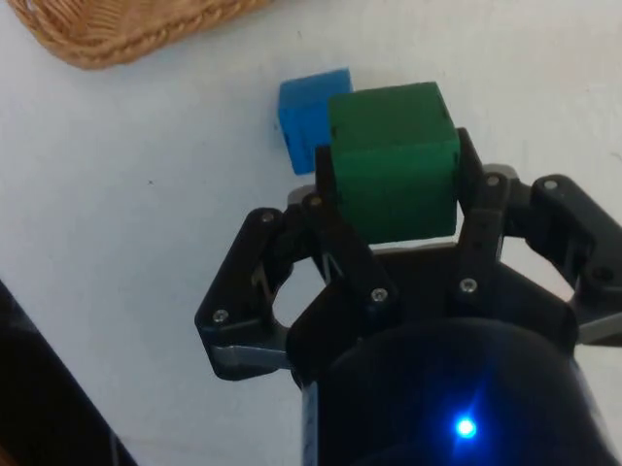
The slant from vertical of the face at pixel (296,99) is 1°.
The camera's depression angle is 54°.
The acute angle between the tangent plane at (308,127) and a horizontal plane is 4°.
